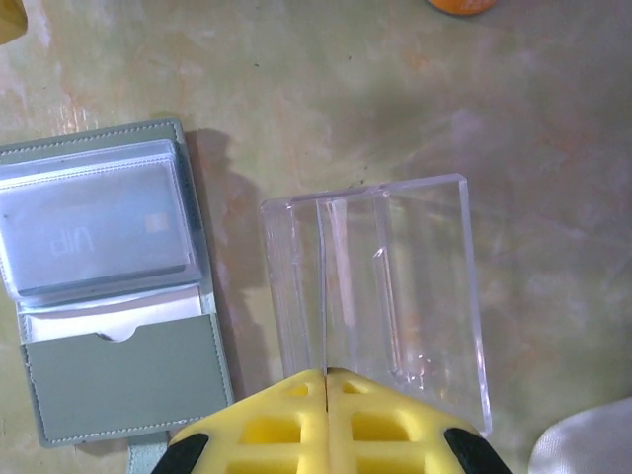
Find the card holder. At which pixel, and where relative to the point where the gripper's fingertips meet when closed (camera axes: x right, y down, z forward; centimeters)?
(118,385), offset (-10.6, 4.1, 10.7)

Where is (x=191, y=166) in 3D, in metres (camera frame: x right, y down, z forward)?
(-0.066, -0.037, 0.198)

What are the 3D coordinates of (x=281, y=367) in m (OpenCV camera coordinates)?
(-0.020, 0.071, 0.209)

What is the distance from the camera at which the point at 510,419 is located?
0.704ft

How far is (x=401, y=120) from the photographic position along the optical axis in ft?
0.654

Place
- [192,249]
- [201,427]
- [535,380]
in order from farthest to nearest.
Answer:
[535,380] → [192,249] → [201,427]

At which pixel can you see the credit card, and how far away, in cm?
(99, 222), 18.8 cm

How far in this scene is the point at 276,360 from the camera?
20.8 cm

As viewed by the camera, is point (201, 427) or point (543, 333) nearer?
point (201, 427)

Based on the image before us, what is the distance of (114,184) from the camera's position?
0.186m

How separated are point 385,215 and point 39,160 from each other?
0.176 metres

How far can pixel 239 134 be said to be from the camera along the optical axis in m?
0.198

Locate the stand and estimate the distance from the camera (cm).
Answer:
(395,286), 20.7 cm

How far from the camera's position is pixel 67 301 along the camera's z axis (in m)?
0.195

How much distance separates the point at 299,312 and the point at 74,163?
5.31 inches

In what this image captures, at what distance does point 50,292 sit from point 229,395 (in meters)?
0.105

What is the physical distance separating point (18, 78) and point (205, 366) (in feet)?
0.575

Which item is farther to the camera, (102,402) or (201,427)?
(102,402)

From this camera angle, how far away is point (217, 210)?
0.201 m

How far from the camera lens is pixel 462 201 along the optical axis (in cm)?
20.4
